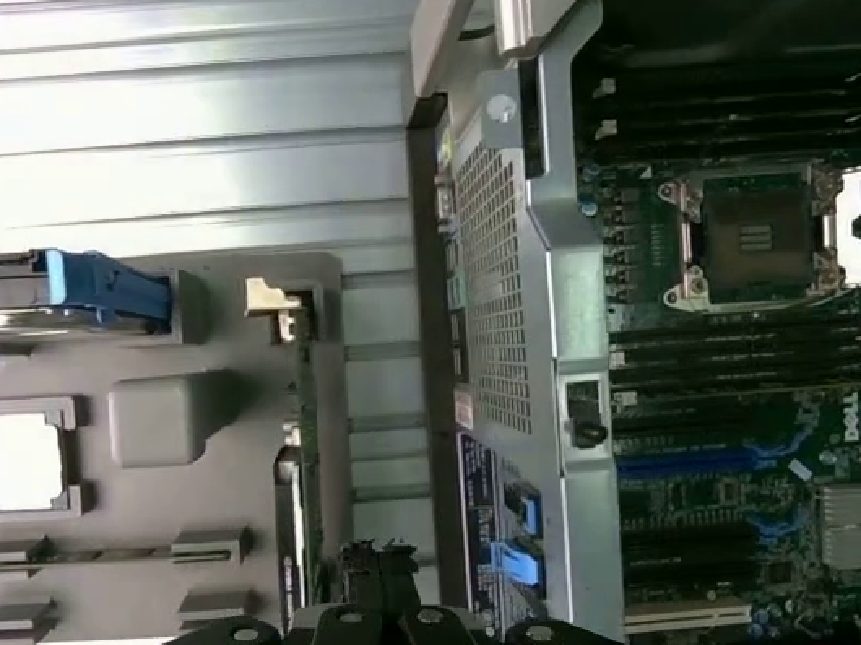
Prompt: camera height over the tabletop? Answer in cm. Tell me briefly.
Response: The camera is 35.3 centimeters above the tabletop.

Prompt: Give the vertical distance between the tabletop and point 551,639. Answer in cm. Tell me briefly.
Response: Relative to the tabletop, the height of point 551,639 is 25.4 centimeters.

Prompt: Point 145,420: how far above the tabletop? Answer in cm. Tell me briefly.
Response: Point 145,420 is 14.5 centimeters above the tabletop.

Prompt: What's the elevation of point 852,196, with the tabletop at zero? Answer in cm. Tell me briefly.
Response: Point 852,196 is 1.8 centimeters above the tabletop.

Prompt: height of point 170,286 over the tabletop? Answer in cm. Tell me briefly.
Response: Relative to the tabletop, the height of point 170,286 is 4.3 centimeters.

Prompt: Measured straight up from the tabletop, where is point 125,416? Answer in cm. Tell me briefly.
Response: Point 125,416 is 14.5 centimeters above the tabletop.

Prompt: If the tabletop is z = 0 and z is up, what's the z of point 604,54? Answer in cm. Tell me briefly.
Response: Relative to the tabletop, the height of point 604,54 is 3.0 centimeters.

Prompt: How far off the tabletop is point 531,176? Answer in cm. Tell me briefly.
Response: Relative to the tabletop, the height of point 531,176 is 14.9 centimeters.

